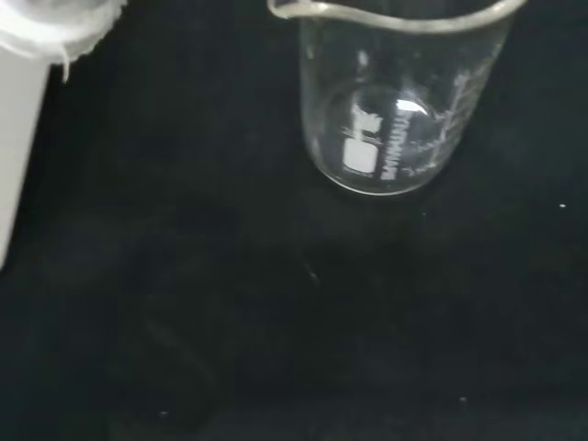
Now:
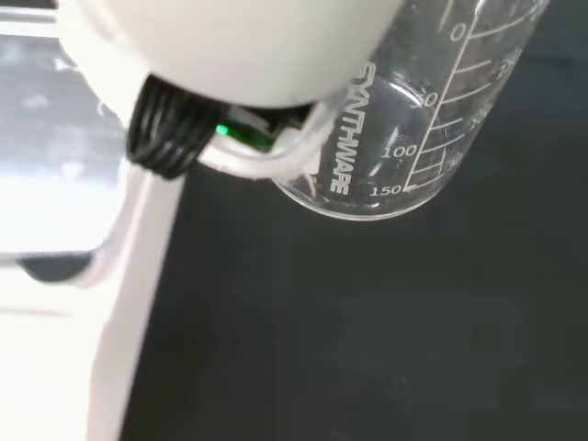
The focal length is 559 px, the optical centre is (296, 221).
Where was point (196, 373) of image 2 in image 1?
[109, 95]
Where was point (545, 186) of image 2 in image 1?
out of view
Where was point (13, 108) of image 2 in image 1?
out of view
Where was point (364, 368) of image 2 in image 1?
[279, 77]
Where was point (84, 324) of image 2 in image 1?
out of view
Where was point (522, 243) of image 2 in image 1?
out of view
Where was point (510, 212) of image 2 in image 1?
out of view
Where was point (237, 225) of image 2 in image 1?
out of view
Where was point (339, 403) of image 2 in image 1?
[253, 110]
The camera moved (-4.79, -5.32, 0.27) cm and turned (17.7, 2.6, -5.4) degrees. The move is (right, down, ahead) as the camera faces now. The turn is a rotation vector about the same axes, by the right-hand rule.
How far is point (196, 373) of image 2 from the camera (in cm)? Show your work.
In image 1: (109, 95)
Lens distortion: small
With the camera's turn undone = (109, 95) rotated by (-17.7, -2.6, 5.4) degrees = (90, 251)
Parallax in y = 251 - 373 = -122 px
Pixels from centre = 251 - 221 = 30 px
Depth = (focal length · move down - pixels from centre · move ahead) / parallax = (559 · (-5.32) - 30 · 0.27) / (-122) = (-2973.88 - 8.1) / (-122) = -2981.98 / (-122) = 24.4 cm
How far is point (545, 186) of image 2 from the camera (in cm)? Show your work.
In image 1: out of view, so can't triangulate
Estimated depth ≈ 34.4 cm
